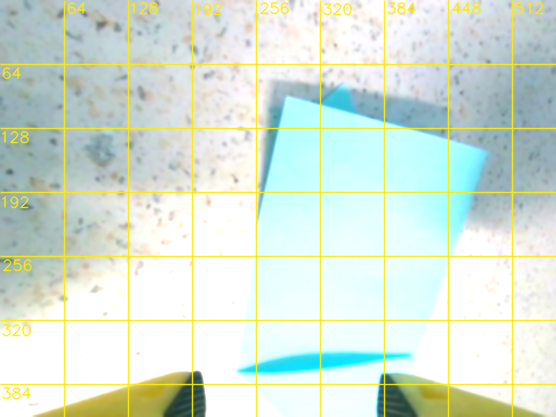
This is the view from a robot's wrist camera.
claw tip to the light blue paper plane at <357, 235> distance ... 9 centimetres
